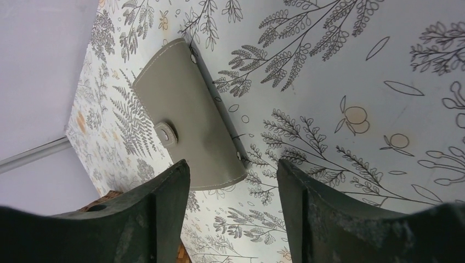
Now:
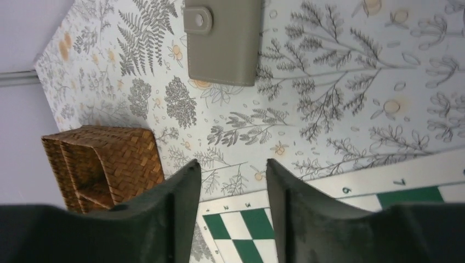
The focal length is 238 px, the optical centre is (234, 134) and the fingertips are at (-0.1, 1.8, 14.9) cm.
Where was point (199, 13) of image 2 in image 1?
[162, 129]
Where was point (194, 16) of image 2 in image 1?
[159, 131]
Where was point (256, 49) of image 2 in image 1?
[234, 154]
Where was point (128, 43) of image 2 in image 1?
[124, 127]
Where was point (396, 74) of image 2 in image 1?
[410, 206]
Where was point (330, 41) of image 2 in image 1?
[315, 157]
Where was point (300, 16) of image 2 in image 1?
[275, 125]
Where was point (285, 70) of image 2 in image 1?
[273, 178]
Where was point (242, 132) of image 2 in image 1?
[245, 229]
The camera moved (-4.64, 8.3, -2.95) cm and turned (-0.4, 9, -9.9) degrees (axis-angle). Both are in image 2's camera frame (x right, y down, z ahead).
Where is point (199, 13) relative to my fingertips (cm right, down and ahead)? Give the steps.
In image 1: (162, 129)
Lens distortion: small
Without the rotation = (162, 129) rotated by (0.4, -9, 9.9) degrees = (121, 111)
Parallax in y = 111 - 13 = 98 px
Pixels from centre = 111 - 134 = -23 px
Depth = (focal length * move down - pixels from centre * move ahead) / parallax = (238 * 8.3 - (-23) * (-2.95)) / 98 = (1975.4 - 67.85) / 98 = 1907.55 / 98 = 19.5 cm
Right of the camera = (x - centre x) * depth / focal length = (199 - 234) * 19.5 / 238 = -2.9 cm
Down from the camera = (y - centre y) * depth / focal length = (13 - 134) * 19.5 / 238 = -9.9 cm
From the fingertips = (right, down, depth) - fingertips = (-2.9, -9.9, 19.5) - (-0.1, 1.8, 14.9) = (-2.8, -11.7, 4.6) cm
Between the fingers? no
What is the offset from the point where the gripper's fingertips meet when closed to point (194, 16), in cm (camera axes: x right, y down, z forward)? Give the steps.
In image 1: (159, 131)
Lens distortion: small
Without the rotation = (159, 131) rotated by (0.4, -9, 9.9) degrees = (117, 112)
Parallax in y = 112 - 16 = 96 px
Pixels from centre = 112 - 134 = -22 px
Depth = (focal length * move down - pixels from centre * move ahead) / parallax = (238 * 8.3 - (-22) * (-2.95)) / 96 = (1975.4 - 64.9) / 96 = 1910.5 / 96 = 19.9 cm
Right of the camera = (x - centre x) * depth / focal length = (194 - 234) * 19.9 / 238 = -3.3 cm
Down from the camera = (y - centre y) * depth / focal length = (16 - 134) * 19.9 / 238 = -9.9 cm
From the fingertips = (right, down, depth) - fingertips = (-3.3, -9.9, 19.9) - (-0.1, 1.8, 14.9) = (-3.2, -11.7, 5.0) cm
Between the fingers? no
